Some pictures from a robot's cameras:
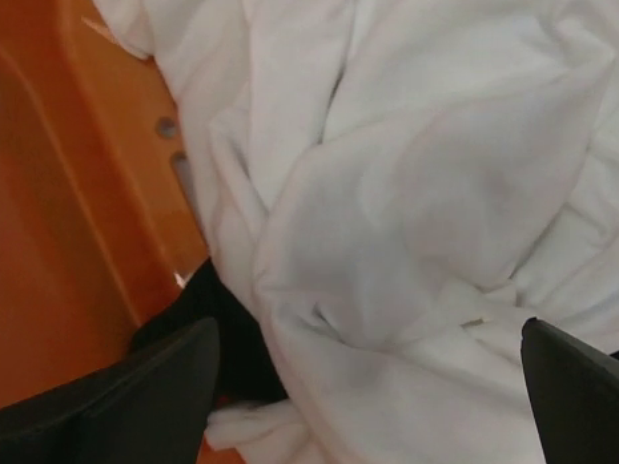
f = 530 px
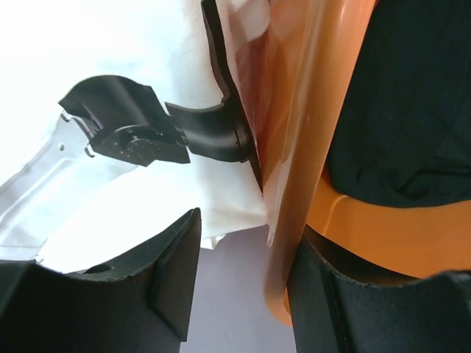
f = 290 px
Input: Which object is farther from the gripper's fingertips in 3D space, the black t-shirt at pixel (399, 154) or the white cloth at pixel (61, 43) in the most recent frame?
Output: The black t-shirt.
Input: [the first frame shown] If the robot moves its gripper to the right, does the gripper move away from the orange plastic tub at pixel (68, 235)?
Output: Yes.
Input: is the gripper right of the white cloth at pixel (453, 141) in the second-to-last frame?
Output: No.
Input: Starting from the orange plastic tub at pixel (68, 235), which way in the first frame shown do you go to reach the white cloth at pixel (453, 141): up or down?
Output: Up.
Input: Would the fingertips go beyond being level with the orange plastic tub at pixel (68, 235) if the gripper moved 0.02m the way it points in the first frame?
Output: No.
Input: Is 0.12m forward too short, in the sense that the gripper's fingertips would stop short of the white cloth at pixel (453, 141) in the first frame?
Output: No.
